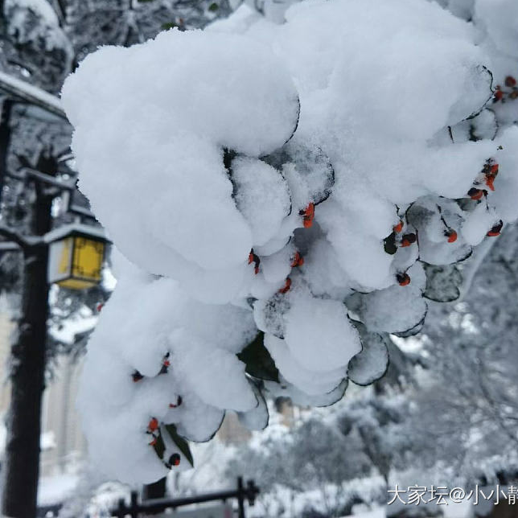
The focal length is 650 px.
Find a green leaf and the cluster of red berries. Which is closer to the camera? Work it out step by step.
Green leaf: at (259, 360), depth ~ 46.8 cm
Cluster of red berries: at (512, 87), depth ~ 53.0 cm
Depths: 46.8 < 53.0
Answer: green leaf
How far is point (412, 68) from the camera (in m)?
0.389
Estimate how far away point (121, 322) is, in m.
0.482
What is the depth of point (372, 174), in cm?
40.2
